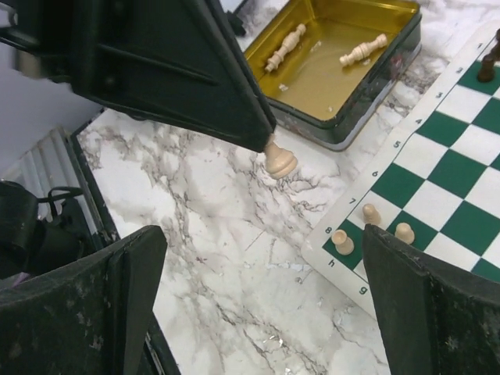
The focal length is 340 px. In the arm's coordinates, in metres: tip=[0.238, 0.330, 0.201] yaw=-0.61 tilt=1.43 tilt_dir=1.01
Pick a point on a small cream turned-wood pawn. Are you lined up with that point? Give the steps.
Small cream turned-wood pawn: at (344, 244)
Going straight down, the gripper lands at: (342, 312)
Offset right in the image ≈ 0.011 m
Offset up in the image ≈ 0.056 m
Image right, in the arm's axes = (cos(yaw), sin(yaw)) = (cos(-0.61), sin(-0.61)) = (0.820, -0.573)
Image up, in the arm's axes = (-sin(yaw), cos(yaw)) = (0.573, 0.820)
Move = offset right × image right + offset up × image up = 0.011 × (0.820, -0.573) + 0.056 × (0.573, 0.820) = (0.041, 0.040) m
Target = tip + move = (0.238, 0.330) + (0.041, 0.040) = (0.279, 0.370) m
Distance to move = √(0.041² + 0.040²) = 0.057 m
Lined up (within 0.02 m)? 0.057 ≥ 0.02, so no
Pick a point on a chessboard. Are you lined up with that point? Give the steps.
Chessboard: at (482, 175)
Going straight down, the gripper lands at: (342, 312)
Offset right in the image ≈ 0.139 m
Offset up in the image ≈ 0.105 m
Image right, in the arm's axes = (cos(yaw), sin(yaw)) = (cos(-0.61), sin(-0.61)) = (0.820, -0.573)
Image up, in the arm's axes = (-sin(yaw), cos(yaw)) = (0.573, 0.820)
Move = offset right × image right + offset up × image up = 0.139 × (0.820, -0.573) + 0.105 × (0.573, 0.820) = (0.174, 0.006) m
Target = tip + move = (0.238, 0.330) + (0.174, 0.006) = (0.412, 0.336) m
Distance to move = √(0.174² + 0.006²) = 0.174 m
Lined up (within 0.02 m)? 0.174 ≥ 0.02, so no
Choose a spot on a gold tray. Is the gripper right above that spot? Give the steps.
Gold tray: at (309, 83)
Going straight down, the gripper lands at: (342, 312)
Offset right in the image ≈ -0.007 m
Offset up in the image ≈ 0.273 m
Image right, in the arm's axes = (cos(yaw), sin(yaw)) = (cos(-0.61), sin(-0.61)) = (0.820, -0.573)
Image up, in the arm's axes = (-sin(yaw), cos(yaw)) = (0.573, 0.820)
Move = offset right × image right + offset up × image up = -0.007 × (0.820, -0.573) + 0.273 × (0.573, 0.820) = (0.151, 0.228) m
Target = tip + move = (0.238, 0.330) + (0.151, 0.228) = (0.389, 0.558) m
Distance to move = √(0.151² + 0.228²) = 0.273 m
Lined up (within 0.02 m)? 0.273 ≥ 0.02, so no
